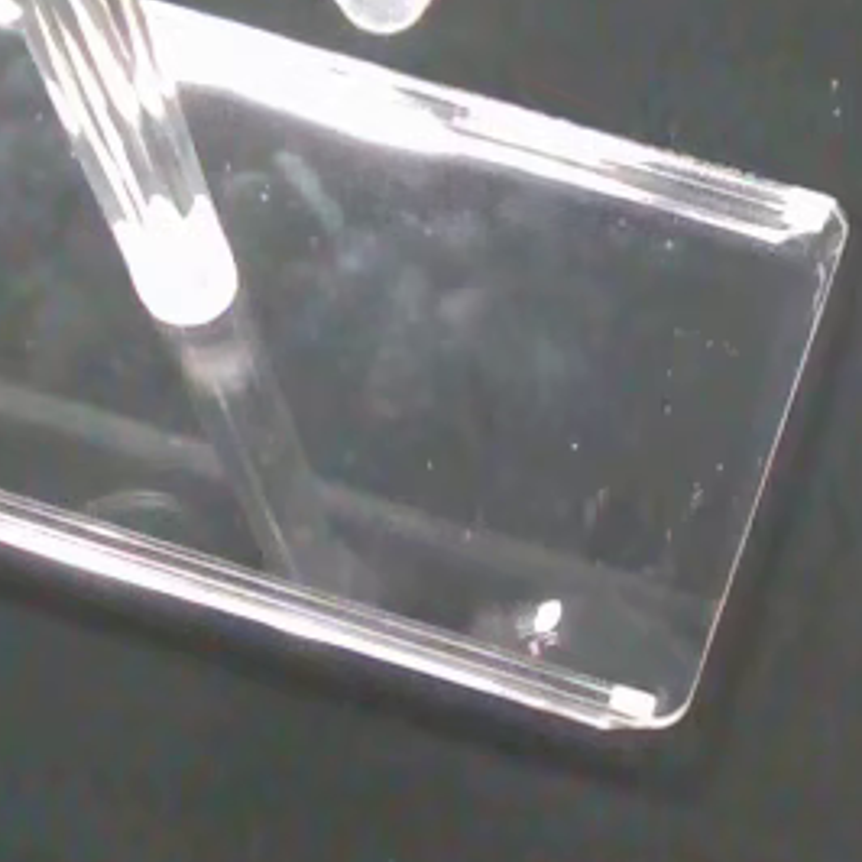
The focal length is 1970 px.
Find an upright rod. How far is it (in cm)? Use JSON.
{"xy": [121, 118], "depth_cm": 27.0}
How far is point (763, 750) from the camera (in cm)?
30.4
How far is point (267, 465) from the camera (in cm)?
31.6
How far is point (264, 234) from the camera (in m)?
0.328
